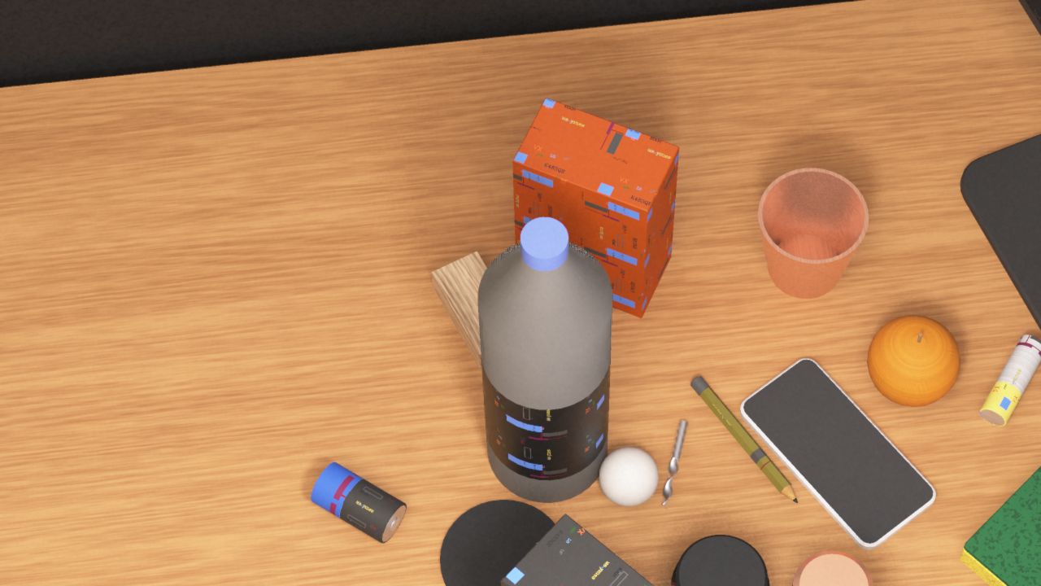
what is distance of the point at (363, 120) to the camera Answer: 2.03m
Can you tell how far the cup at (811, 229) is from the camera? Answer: 1.96m
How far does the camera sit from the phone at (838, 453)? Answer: 1.88m
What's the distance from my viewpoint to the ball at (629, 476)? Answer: 1.83m
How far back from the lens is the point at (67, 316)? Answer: 1.95m
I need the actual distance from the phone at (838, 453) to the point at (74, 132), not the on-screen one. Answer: 0.64m
